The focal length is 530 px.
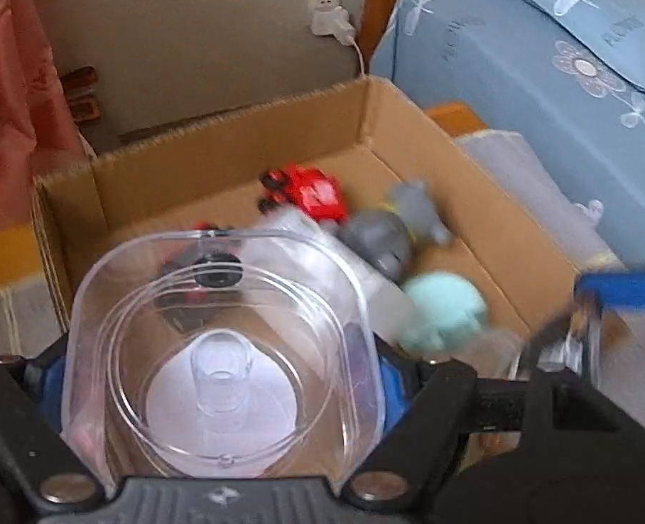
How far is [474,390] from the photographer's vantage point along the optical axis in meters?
0.096

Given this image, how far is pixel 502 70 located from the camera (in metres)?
0.764

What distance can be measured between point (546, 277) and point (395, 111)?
15.6 cm

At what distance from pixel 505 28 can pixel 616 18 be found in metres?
0.238

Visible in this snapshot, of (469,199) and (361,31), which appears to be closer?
(469,199)

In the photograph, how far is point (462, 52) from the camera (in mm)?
826

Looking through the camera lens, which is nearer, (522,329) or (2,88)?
(522,329)

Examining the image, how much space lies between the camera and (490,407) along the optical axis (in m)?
0.095

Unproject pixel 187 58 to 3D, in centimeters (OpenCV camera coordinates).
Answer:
(-27.6, -42.6, 102.7)

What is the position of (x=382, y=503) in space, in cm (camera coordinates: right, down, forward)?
(0.9, 3.0, 6.2)

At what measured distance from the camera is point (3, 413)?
7.1 centimetres

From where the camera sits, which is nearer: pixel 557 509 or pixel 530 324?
pixel 557 509

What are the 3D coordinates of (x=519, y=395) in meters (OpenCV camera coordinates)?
(0.038, 0.026, 0.095)

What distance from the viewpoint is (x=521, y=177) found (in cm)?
43.0

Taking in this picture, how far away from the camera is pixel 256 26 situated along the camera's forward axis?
1048 millimetres

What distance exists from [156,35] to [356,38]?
1.464 ft

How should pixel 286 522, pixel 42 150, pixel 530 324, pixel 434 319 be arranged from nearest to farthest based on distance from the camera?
pixel 286 522 → pixel 434 319 → pixel 530 324 → pixel 42 150

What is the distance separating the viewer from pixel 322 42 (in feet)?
3.795

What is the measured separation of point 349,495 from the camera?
0.064 m

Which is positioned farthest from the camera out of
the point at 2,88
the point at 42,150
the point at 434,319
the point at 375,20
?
the point at 375,20

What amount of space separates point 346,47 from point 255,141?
0.956m

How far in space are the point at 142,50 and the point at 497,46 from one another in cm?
67.9

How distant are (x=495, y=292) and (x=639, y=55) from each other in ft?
2.453
